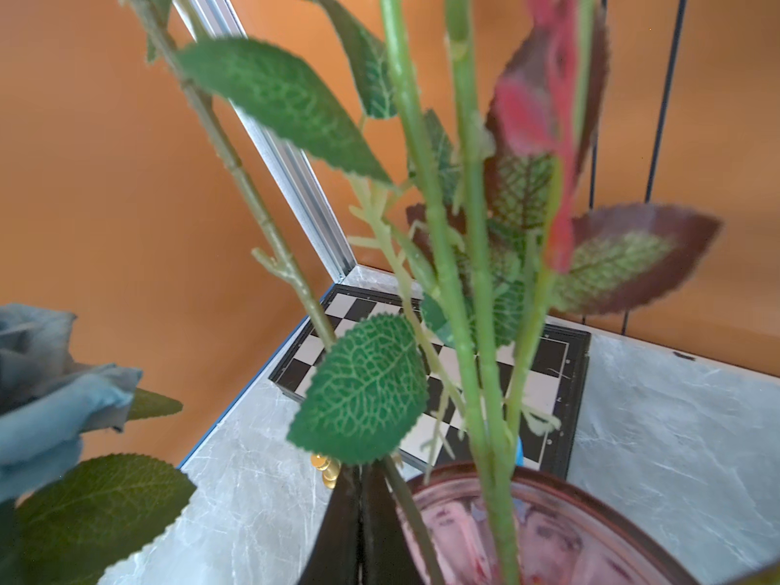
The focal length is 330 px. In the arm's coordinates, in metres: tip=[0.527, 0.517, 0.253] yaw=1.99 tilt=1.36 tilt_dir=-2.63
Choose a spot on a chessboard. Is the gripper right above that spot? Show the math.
Chessboard: at (557, 372)
Spot straight below the gripper: below the picture
Gap right in the picture ≈ 0.106 m
Gap up in the picture ≈ 0.134 m
Picture right, in the arm's axes = (cos(yaw), sin(yaw)) = (cos(1.99), sin(1.99)) = (-0.407, 0.913)
Picture up, in the arm's axes = (-sin(yaw), cos(yaw)) = (-0.913, -0.407)
Move = gap right × picture right + gap up × picture up = 0.106 × (-0.407, 0.913) + 0.134 × (-0.913, -0.407) = (-0.165, 0.042) m
Goal = tip + move = (0.527, 0.517) + (-0.165, 0.042) = (0.362, 0.559) m
Distance to move = √((-0.165)² + 0.042²) = 0.170 m
Lined up (within 0.02 m)? 0.170 ≥ 0.02, so no
